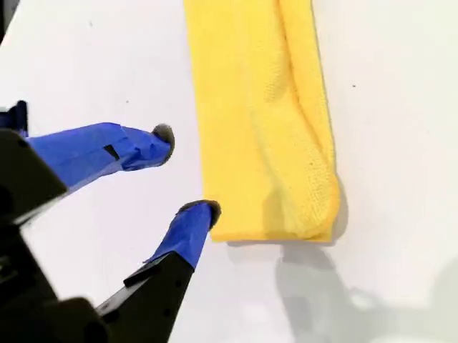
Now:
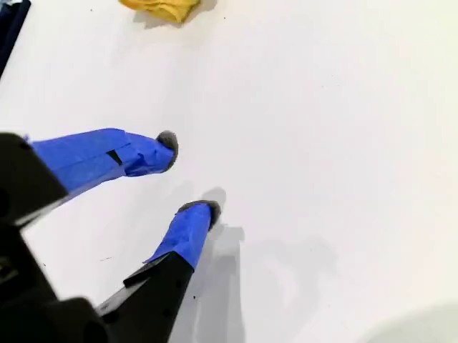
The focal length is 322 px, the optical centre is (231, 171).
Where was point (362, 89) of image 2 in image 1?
out of view
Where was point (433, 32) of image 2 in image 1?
out of view
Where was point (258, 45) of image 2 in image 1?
[427, 120]
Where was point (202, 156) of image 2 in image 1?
[408, 255]
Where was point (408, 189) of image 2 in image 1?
out of view
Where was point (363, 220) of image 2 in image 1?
out of view
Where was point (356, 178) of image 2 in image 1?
out of view
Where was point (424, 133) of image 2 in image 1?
out of view
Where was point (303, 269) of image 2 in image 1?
out of view
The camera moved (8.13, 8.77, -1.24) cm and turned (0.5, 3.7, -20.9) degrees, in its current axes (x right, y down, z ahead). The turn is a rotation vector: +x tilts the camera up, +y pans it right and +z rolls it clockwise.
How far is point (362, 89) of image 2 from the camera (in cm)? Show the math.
Match in image 1: out of view, so can't triangulate
Depth by eye ≈ 14.4 cm
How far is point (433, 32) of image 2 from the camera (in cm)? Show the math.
Match in image 1: out of view, so can't triangulate
Depth by eye ≈ 13.2 cm
